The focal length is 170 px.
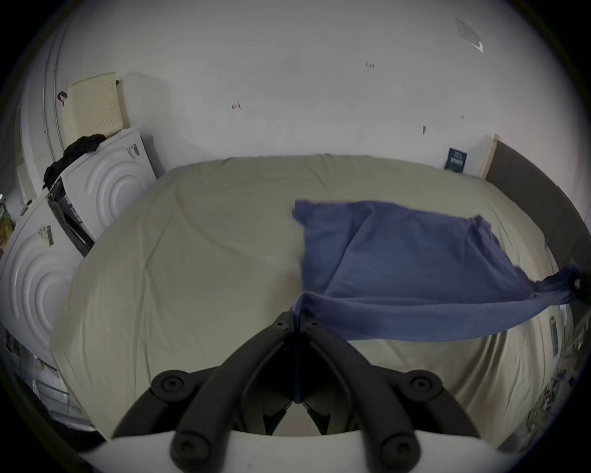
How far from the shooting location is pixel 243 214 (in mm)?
415

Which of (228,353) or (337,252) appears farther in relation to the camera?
(337,252)

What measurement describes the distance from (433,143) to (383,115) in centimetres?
35.0

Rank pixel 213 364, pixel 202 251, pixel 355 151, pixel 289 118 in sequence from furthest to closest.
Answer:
pixel 355 151 > pixel 289 118 > pixel 202 251 > pixel 213 364

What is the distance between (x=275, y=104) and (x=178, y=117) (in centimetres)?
56.4

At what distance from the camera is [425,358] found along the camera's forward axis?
6.46 inches

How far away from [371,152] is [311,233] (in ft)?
2.334

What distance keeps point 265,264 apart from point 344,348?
24.8 centimetres

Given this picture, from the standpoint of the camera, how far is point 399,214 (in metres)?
0.368

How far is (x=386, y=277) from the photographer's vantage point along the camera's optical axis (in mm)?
255

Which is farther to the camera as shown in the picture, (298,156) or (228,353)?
(298,156)

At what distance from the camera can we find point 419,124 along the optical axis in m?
0.636

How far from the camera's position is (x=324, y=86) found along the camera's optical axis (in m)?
0.590

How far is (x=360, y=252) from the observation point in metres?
0.295

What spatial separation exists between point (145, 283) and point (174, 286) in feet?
0.293

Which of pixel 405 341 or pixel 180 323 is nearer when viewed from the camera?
pixel 405 341

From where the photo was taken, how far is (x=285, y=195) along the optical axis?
47.0cm

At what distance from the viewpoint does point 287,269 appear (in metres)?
0.294

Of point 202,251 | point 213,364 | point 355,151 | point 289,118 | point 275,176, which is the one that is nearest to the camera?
point 213,364

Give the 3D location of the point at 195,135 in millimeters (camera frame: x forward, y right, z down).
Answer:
(769, -563, -573)

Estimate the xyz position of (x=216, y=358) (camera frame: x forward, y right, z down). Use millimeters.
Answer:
(189, -110, 169)

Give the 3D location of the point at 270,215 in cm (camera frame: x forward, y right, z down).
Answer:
(40.4, -5.9, -5.0)

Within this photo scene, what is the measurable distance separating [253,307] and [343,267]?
0.154m
